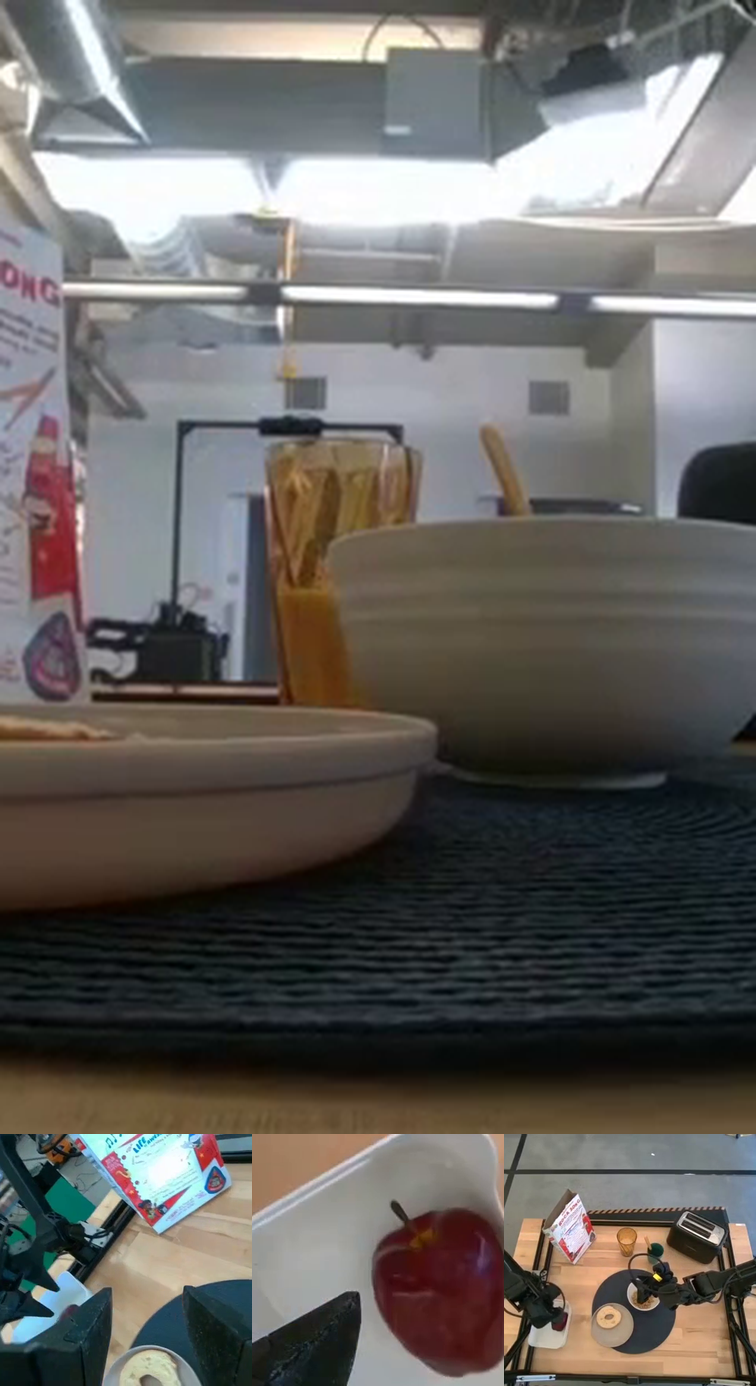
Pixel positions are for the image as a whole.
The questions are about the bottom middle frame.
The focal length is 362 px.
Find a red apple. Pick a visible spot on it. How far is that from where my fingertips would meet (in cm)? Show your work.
Where the fingertips would meet: at (463, 1305), depth ≈ 11.0 cm
Red apple: at (442, 1289), depth ≈ 15.2 cm
Ahead = object depth − fingertip depth = 15.2 − 11.0 = 4.2 cm
Right of the fingertips ≈ -0.5 cm
Down from the fingertips ≈ 0.1 cm
Distance = √(ahead² + right² + down²) = √(4.2² + (-0.5)² + 0.1²) = 4.2 cm
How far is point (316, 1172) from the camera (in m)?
0.195
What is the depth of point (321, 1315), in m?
0.087
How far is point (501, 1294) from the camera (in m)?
0.158
